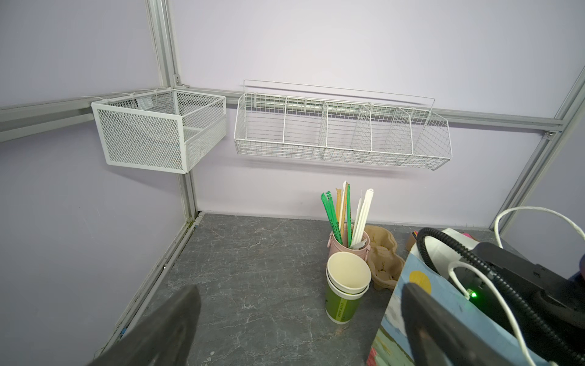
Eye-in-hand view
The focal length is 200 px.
Input: Which of these is closer to the viewer: the point at (452, 23) or the point at (51, 23)?
Output: The point at (51, 23) is nearer the lens.
Input: Depth reading at the point at (252, 289)? Roughly is fine.
Output: Around 506 mm.
Input: What's the range from the camera to the point at (339, 255)? Roughly is fine.
Output: Approximately 456 mm.
Input: Say how much deeper the point at (314, 181) sits than the point at (141, 175). Roughly is fine.
Output: Close to 237 mm.
Input: how far away is the point at (183, 263) from the point at (339, 255)
Roughly is fine.
Output: Around 414 mm, point to point.
Input: Guess how far the point at (183, 263) is from the lens. Roughly is fine.
Output: Around 553 mm.
Input: How far is the point at (141, 175) located from the point at (51, 23)? Roughly is fine.
Output: roughly 290 mm
